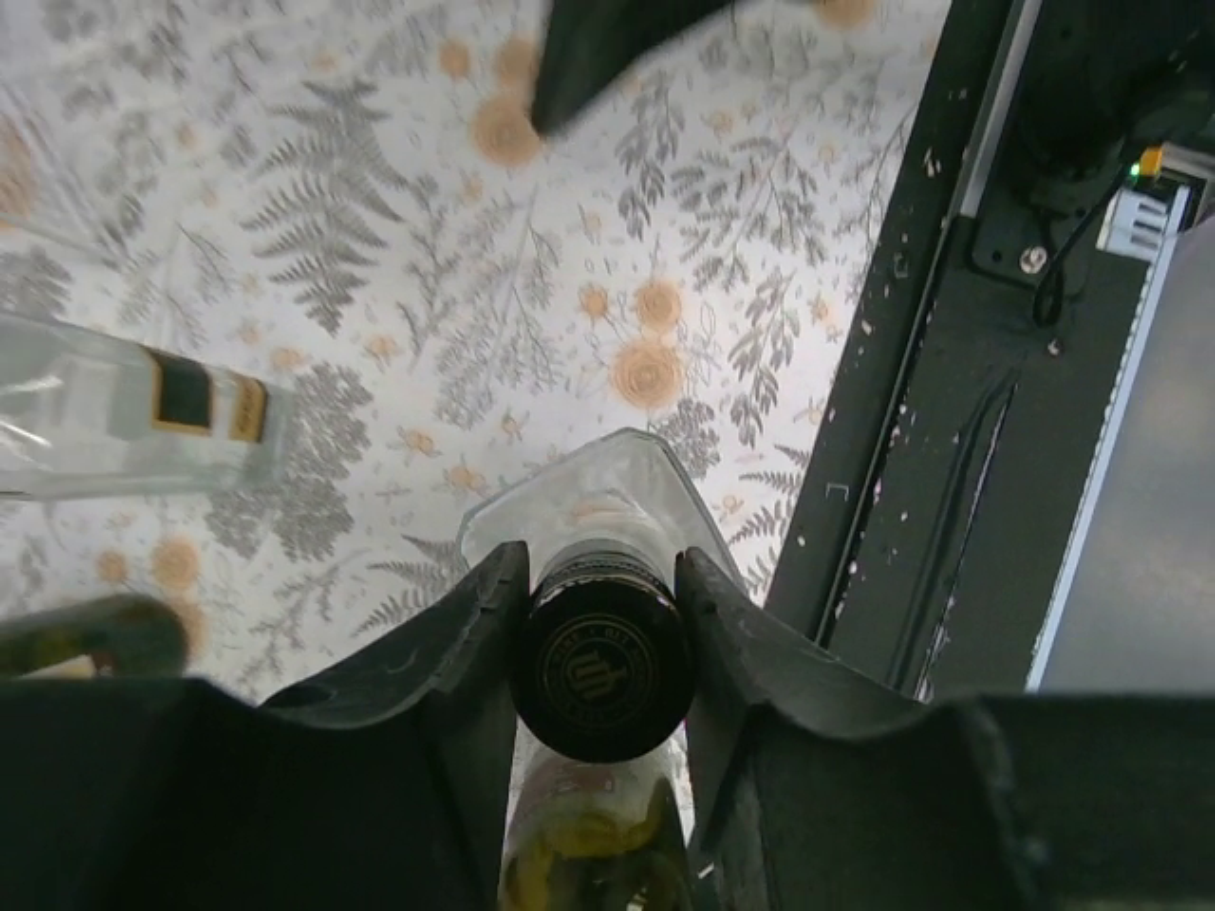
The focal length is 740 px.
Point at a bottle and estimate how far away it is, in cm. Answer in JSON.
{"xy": [107, 416], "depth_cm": 28.1}
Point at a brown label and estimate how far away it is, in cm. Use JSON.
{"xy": [247, 427], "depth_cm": 38.9}
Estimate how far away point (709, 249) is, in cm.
44.8
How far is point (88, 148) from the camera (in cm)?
45.3
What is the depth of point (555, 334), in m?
0.448
